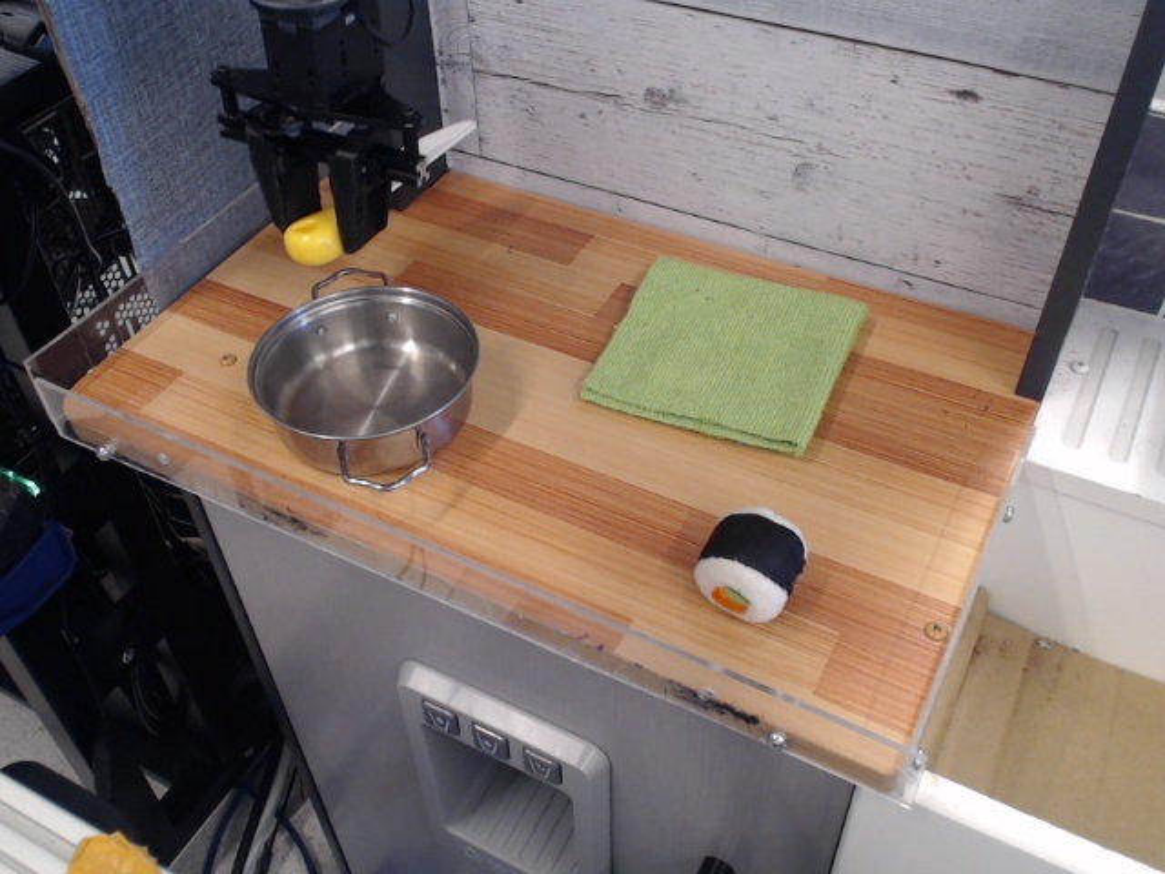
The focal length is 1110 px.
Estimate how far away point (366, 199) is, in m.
0.474
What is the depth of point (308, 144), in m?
0.478
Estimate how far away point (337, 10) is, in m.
0.431
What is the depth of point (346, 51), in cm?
45.4
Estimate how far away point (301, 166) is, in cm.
50.0
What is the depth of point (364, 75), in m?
0.472
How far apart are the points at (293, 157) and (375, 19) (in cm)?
7.1
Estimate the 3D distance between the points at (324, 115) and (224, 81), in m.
0.054
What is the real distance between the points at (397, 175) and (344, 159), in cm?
2.3
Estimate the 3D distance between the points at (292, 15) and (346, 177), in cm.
6.9
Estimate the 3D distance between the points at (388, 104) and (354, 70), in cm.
2.1
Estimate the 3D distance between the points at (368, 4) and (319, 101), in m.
0.046
